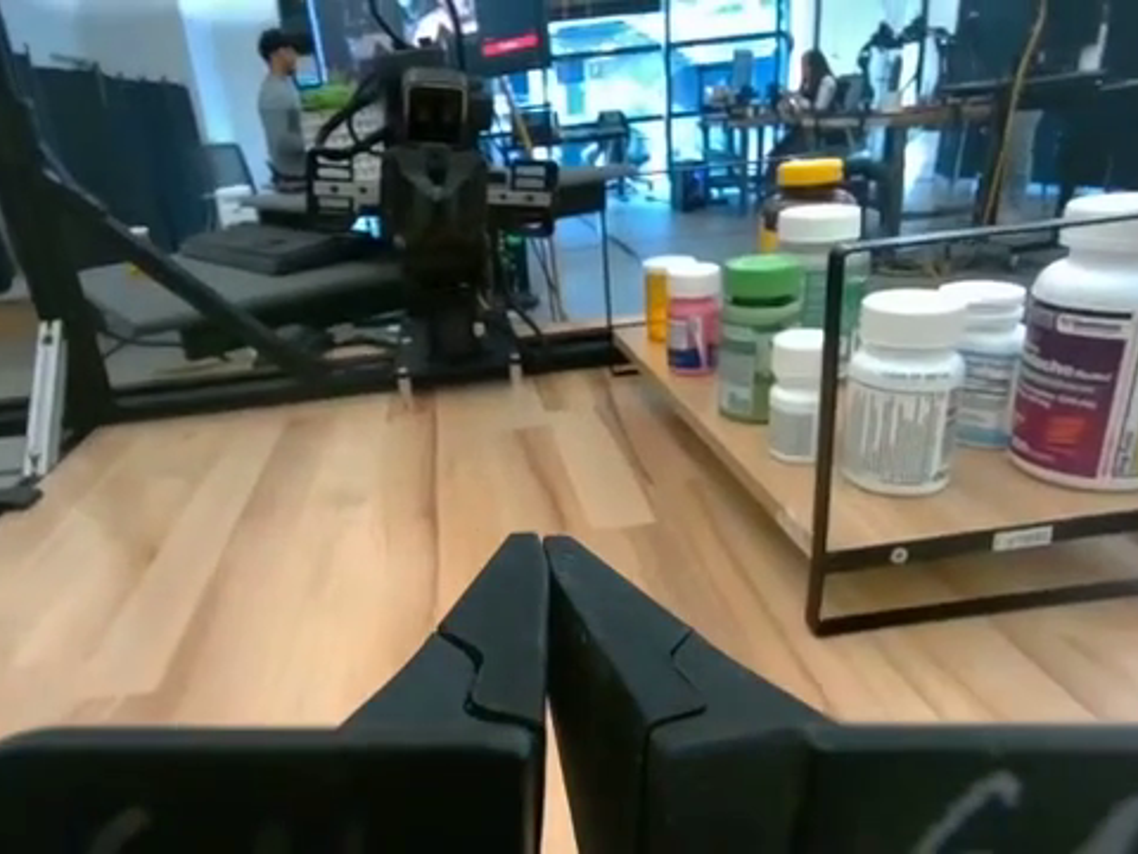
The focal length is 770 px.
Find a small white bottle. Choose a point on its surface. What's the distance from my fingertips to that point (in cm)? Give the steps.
Where the fingertips would meet: at (549, 563), depth ≈ 10.9 cm
Small white bottle: at (989, 347), depth ≈ 39.6 cm
Forward = object depth - fingertip depth = 39.6 - 10.9 = 28.7 cm
Right of the fingertips ≈ 25.7 cm
Down from the fingertips ≈ -6.2 cm
Straight-line distance = √(forward² + right² + down²) = √(28.7² + 25.7² + (-6.2)²) = 39.0 cm
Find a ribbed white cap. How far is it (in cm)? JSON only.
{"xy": [911, 316], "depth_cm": 35.1}
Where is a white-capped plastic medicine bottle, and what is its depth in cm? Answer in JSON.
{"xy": [1122, 297], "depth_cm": 32.6}
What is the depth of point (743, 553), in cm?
43.0
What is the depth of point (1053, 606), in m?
0.36
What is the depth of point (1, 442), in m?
0.73
